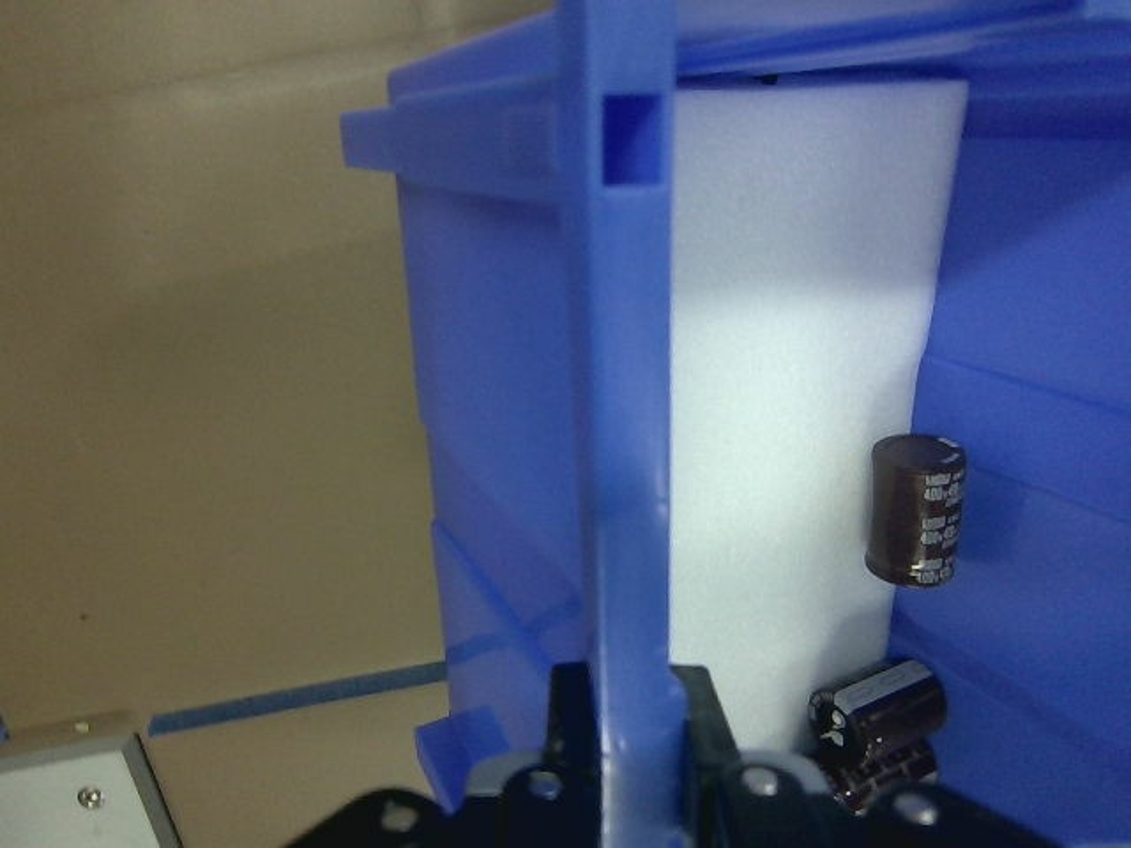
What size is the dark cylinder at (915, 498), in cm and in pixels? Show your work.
Physical span ~ 4.8 cm
Opposite edges: (910, 587), (920, 436)
Span in pixels = sqrt((920 - 910)**2 + (587 - 436)**2) = 151 px
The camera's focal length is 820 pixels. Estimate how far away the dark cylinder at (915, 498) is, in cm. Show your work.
Depth = focal length * physical span / span in pixels = 820 * 4.8 / 151 = 26.1 cm
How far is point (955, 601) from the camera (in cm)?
26.8
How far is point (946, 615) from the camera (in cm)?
27.2
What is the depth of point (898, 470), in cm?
25.2
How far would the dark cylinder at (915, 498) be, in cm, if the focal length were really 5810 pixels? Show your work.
Depth = focal length * physical span / span in pixels = 5810 * 4.8 / 151 = 184.7 cm
